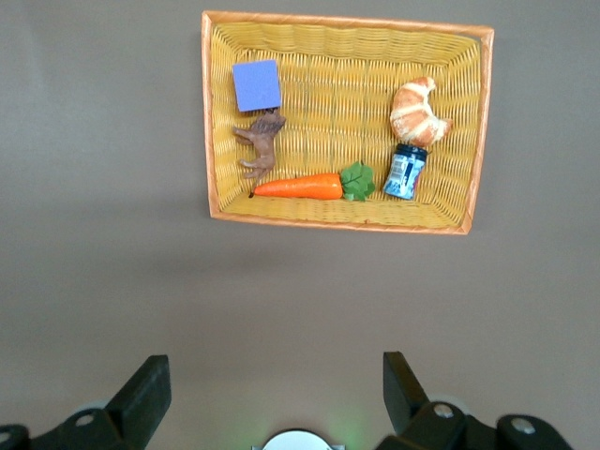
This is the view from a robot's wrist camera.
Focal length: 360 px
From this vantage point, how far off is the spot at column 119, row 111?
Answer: 0.567 m.
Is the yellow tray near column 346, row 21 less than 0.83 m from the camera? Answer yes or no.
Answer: Yes.
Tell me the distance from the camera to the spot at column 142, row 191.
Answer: 0.592 m.
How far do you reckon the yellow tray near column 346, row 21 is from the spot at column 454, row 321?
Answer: 0.509 m.
